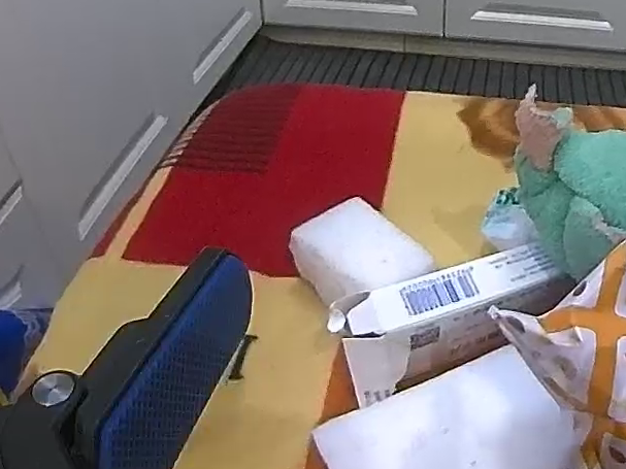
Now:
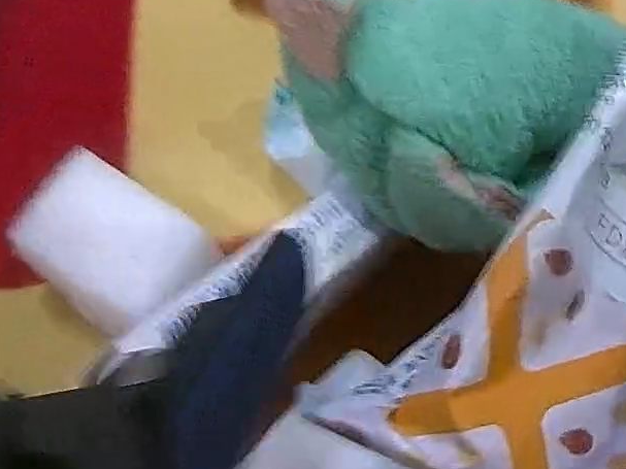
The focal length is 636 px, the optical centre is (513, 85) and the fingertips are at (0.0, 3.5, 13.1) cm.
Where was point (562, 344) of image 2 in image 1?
out of view
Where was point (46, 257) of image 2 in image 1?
[320, 250]
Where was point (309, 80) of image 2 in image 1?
[533, 170]
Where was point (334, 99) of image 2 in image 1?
[545, 181]
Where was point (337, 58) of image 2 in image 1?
[551, 157]
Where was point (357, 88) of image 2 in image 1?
[558, 174]
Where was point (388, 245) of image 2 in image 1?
[553, 284]
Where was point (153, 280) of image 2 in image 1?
[394, 276]
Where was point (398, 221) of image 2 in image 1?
[564, 260]
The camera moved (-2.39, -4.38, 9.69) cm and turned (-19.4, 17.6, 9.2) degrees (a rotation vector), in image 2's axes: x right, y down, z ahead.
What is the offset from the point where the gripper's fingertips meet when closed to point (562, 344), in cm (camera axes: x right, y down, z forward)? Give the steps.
Match in image 1: out of view, so can't triangulate
Estimated depth ≈ 10.3 cm
Right of the camera ≈ 0.8 cm
Down from the camera ≈ 4.5 cm
From the fingertips = (right, down, depth) - fingertips = (0.8, 4.5, 10.3) - (0.0, 3.5, 13.1) = (0.8, 1.0, -2.8) cm
Between the fingers? maybe
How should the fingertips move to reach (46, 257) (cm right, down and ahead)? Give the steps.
Match in image 1: (320, 250)
Lens distortion: too large to triangulate
Estimated depth ≈ 14.1 cm
Right of the camera ≈ -13.4 cm
Down from the camera ≈ 4.9 cm
From the fingertips = (right, down, depth) - fingertips = (-13.4, 4.9, 14.1) - (0.0, 3.5, 13.1) = (-13.4, 1.4, 1.0) cm
Between the fingers? no
